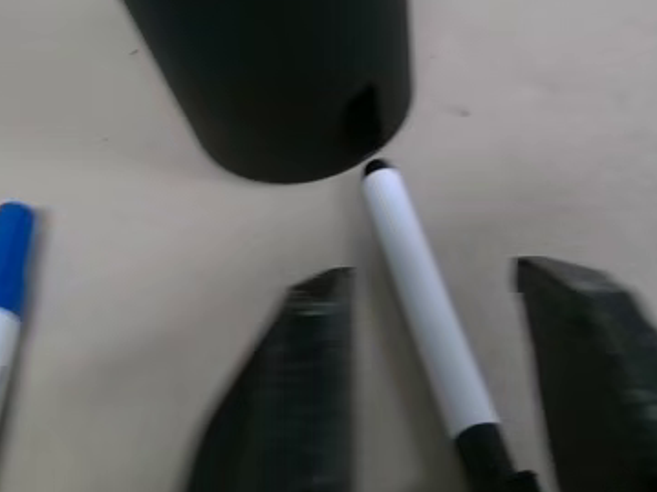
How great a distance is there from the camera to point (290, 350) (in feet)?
0.255

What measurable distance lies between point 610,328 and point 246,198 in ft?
0.348

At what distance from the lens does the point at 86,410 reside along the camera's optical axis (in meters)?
0.141

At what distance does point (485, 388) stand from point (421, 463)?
0.016m

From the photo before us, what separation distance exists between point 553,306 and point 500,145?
0.083 meters

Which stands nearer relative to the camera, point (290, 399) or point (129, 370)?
point (290, 399)

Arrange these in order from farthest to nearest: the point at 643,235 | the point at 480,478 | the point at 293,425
the point at 643,235
the point at 480,478
the point at 293,425

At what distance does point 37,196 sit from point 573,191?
126 mm

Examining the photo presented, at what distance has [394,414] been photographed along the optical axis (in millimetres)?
126

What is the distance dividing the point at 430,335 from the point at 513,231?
3.4 centimetres

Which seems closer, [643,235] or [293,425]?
[293,425]

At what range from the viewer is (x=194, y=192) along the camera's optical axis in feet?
0.561

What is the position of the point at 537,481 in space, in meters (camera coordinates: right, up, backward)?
(0.030, -0.034, -0.103)

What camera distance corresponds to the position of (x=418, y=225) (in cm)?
14.9

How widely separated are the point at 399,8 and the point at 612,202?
62 millimetres

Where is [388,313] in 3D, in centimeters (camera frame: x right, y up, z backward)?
(1.2, -1.3, -14.2)

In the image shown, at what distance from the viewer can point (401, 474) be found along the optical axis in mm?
119

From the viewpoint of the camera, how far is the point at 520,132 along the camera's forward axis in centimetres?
16.5

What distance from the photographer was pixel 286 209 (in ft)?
0.540

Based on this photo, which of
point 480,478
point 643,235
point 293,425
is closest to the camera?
point 293,425

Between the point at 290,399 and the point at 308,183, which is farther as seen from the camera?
the point at 308,183

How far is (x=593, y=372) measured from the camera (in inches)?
2.93

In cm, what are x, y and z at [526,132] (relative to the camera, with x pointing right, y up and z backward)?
(4.6, 2.6, -16.5)
